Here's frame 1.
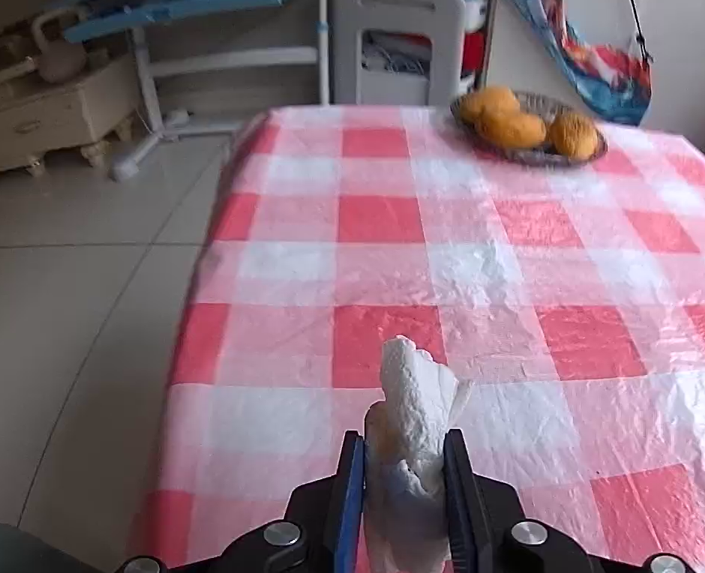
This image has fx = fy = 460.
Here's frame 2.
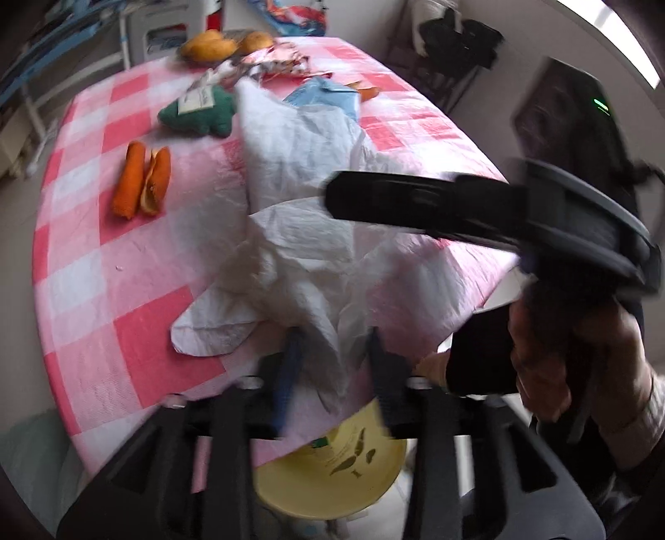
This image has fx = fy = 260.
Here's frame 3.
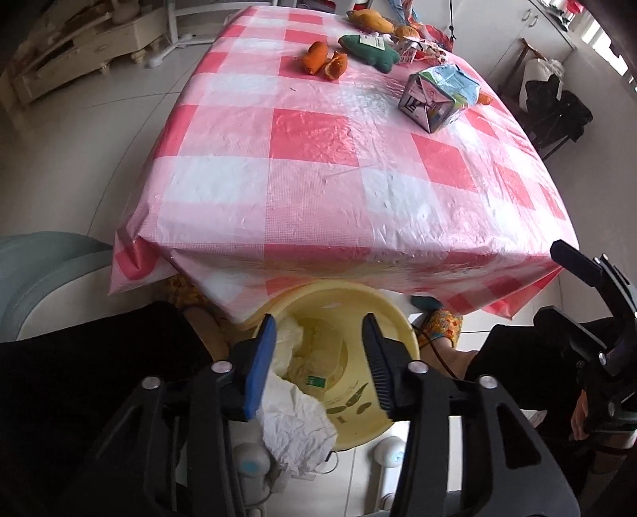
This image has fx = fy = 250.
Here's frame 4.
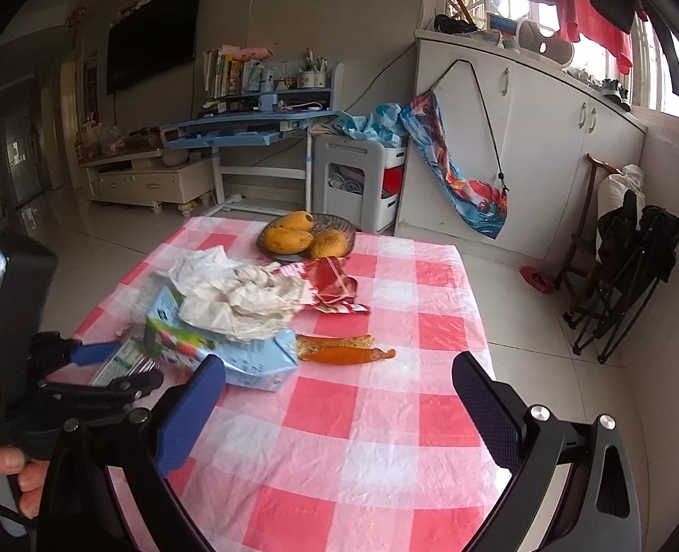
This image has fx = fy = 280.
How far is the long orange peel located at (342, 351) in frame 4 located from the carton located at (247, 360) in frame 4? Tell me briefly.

Somewhere around 8.7 centimetres.

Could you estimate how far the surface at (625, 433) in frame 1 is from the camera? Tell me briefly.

Maybe 18.5 centimetres.

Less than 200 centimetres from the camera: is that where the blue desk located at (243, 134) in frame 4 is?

Yes.

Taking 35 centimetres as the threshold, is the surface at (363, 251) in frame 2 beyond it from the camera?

No.

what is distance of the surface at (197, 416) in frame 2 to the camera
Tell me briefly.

Around 6.7 centimetres.

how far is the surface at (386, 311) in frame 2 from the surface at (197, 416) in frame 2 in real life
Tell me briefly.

About 12.0 centimetres.

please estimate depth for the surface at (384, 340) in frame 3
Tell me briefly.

It's roughly 9.4 centimetres from the lens.

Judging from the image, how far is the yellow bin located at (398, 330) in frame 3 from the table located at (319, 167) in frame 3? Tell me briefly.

Straight line: 25.6 centimetres.

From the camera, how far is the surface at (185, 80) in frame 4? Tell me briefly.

That's 129.5 centimetres.

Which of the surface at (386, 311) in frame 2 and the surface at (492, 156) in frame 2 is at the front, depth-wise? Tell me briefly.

The closer one is the surface at (386, 311) in frame 2.

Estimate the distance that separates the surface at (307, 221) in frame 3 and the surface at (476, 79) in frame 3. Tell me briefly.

51.6 centimetres or so.

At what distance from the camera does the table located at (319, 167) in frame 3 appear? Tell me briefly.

Maybe 13.8 centimetres.

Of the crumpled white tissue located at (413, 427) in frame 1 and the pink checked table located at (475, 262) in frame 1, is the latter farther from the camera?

Yes.

